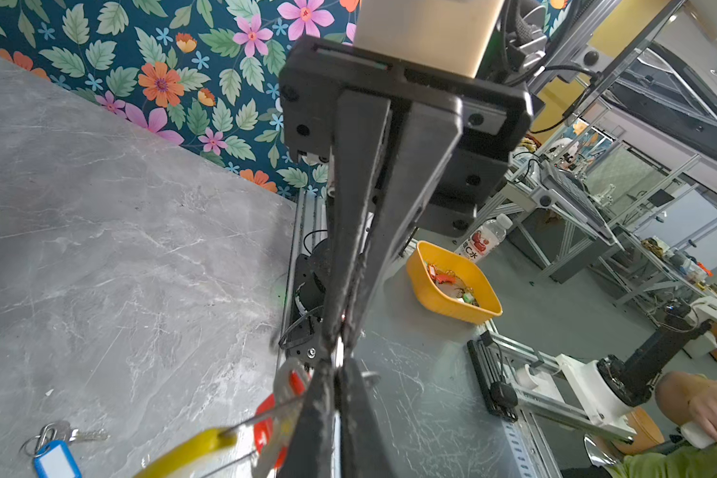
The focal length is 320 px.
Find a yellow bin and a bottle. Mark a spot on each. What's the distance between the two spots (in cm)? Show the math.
Yellow bin: pixel (477, 279), depth ≈ 86.0 cm
Bottle: pixel (490, 233), depth ≈ 89.9 cm
Offset in the image plane ≈ 12.2 cm
Depth offset = 89.9 − 86.0 = 3.9 cm
Straight-line distance = √(offset in the image plane² + depth offset²) = √(12.2² + 3.9²) = 12.8 cm
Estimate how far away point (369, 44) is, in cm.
13.2
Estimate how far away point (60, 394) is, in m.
0.315
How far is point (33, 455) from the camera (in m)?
0.278
